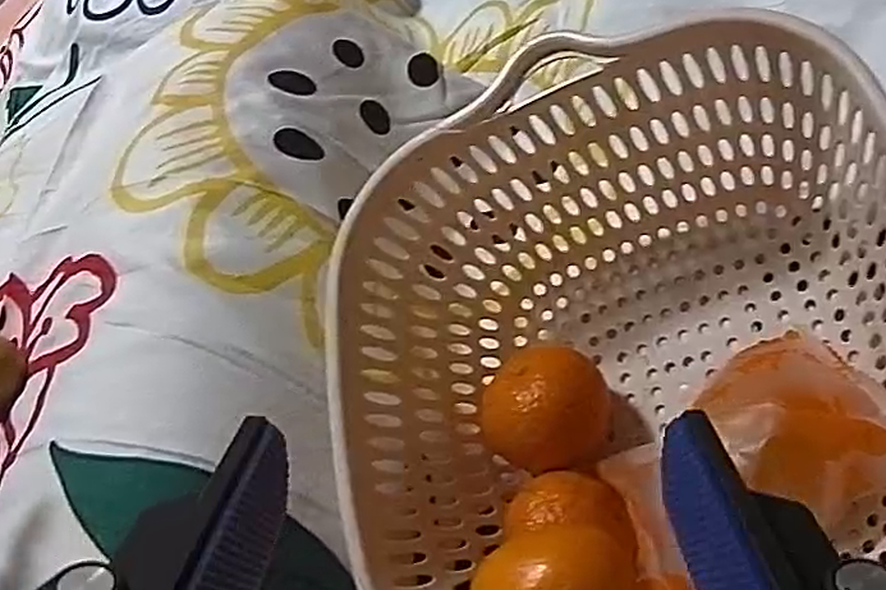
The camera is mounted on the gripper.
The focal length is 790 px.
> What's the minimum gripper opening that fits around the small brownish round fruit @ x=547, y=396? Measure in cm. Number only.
3.9
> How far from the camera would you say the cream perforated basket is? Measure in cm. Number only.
24.5
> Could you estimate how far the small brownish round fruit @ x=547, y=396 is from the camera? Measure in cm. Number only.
22.7
